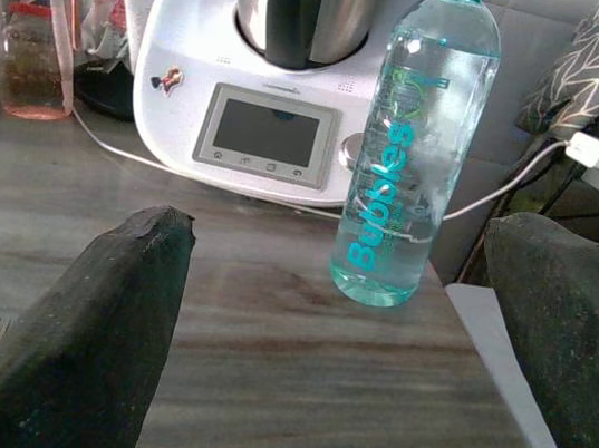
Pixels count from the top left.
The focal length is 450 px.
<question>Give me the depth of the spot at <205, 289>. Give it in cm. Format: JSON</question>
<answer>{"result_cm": 29.8}</answer>
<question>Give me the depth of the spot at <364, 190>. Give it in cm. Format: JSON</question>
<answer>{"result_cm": 28.7}</answer>
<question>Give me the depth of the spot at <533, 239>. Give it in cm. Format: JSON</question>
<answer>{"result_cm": 8.2}</answer>
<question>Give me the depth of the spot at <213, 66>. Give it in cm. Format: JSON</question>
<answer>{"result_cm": 43.5}</answer>
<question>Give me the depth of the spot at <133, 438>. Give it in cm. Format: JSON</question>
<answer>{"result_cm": 7.3}</answer>
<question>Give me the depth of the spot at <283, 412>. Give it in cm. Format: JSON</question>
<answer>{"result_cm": 22.4}</answer>
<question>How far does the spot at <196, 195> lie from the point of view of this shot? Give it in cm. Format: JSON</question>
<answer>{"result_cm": 42.0}</answer>
